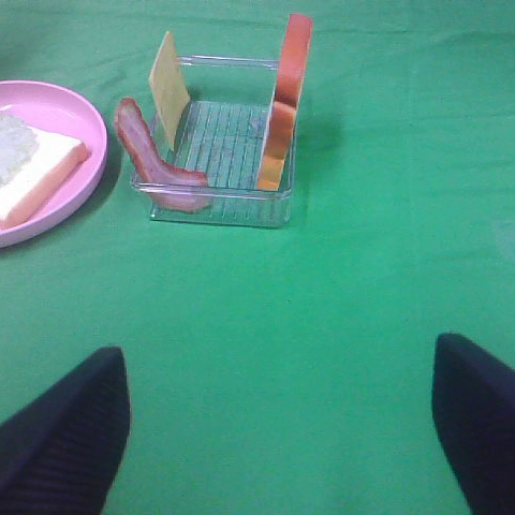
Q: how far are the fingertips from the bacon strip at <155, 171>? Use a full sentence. The separation between the fingertips and the bacon strip at <155, 171> measures 14.2 in.
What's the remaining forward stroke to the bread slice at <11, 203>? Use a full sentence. The bread slice at <11, 203> lies ahead of the gripper tips, along the gripper axis, by 13.0 in.
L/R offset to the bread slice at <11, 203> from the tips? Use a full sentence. The lateral shift required before the jaws line up with the bread slice at <11, 203> is 8.2 in to the left.
